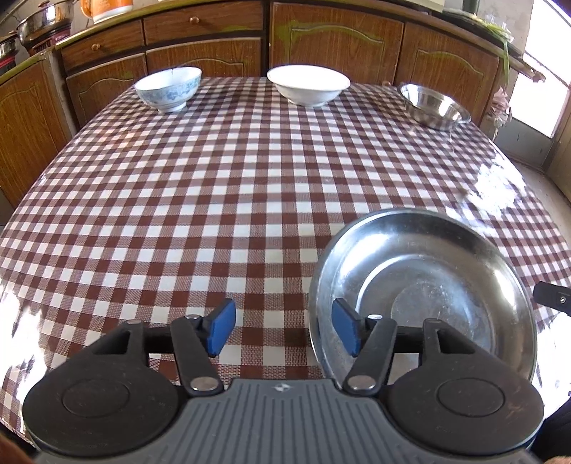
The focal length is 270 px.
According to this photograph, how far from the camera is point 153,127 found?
384mm

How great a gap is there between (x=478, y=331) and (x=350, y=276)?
128 millimetres

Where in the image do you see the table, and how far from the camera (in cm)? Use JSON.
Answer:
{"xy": [214, 200], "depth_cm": 27.9}

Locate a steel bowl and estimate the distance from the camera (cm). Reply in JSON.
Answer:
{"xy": [434, 105], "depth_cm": 46.8}

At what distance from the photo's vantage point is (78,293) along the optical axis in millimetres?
196

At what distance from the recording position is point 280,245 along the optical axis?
0.793ft

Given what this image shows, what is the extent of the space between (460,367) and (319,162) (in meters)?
0.301

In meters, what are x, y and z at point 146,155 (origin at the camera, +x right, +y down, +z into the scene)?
(-0.199, -0.127, 0.334)

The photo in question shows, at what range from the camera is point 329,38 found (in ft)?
1.874

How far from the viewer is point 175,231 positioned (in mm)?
250

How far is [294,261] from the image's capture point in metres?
0.230

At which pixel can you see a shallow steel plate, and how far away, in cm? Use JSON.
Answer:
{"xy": [425, 296], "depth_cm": 19.4}

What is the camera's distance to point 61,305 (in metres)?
0.185

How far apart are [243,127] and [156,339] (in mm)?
363

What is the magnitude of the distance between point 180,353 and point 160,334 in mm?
20

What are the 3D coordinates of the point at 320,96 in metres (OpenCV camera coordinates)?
(0.062, -0.250, 0.403)

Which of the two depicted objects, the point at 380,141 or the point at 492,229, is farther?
the point at 380,141

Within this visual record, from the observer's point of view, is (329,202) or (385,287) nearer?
(385,287)

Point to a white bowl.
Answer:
(309, 86)

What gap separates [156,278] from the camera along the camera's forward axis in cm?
21.4

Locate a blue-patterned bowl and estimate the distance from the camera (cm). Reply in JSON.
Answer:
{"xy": [168, 89], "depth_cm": 36.1}

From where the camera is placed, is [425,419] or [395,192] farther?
[395,192]
